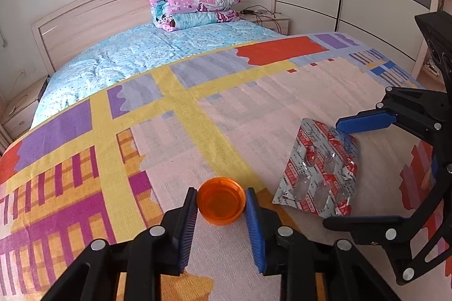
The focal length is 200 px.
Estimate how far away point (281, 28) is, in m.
1.651
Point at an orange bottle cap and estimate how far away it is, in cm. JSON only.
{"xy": [221, 198], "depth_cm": 11.9}
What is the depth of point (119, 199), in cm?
13.3
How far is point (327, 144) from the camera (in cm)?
15.2
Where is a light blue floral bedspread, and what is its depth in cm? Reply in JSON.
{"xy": [140, 48], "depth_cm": 101.1}
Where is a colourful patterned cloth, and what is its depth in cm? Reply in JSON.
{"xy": [103, 169], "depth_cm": 14.9}
